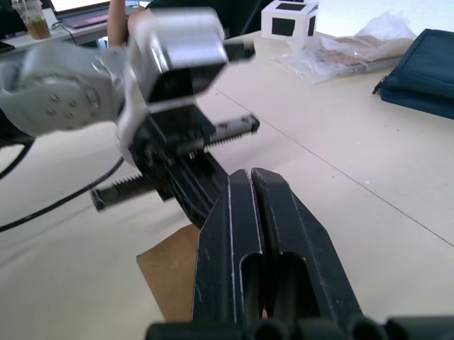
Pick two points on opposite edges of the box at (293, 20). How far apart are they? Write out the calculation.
Actual size ≈ 13.4 cm
Edges: (262, 19), (316, 21)
Size in pixels = √((316 − 262)² + (21 − 19)²) = 54 px
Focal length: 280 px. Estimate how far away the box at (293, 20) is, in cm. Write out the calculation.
Depth = focal length × actual size ÷ size in pixels = 280 × 13.4 ÷ 54 = 69.5 cm
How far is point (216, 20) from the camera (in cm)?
13.8
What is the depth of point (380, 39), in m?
0.499
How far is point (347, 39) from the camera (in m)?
0.498
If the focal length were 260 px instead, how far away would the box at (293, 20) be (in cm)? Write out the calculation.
Depth = focal length × actual size ÷ size in pixels = 260 × 13.4 ÷ 54 = 64.5 cm
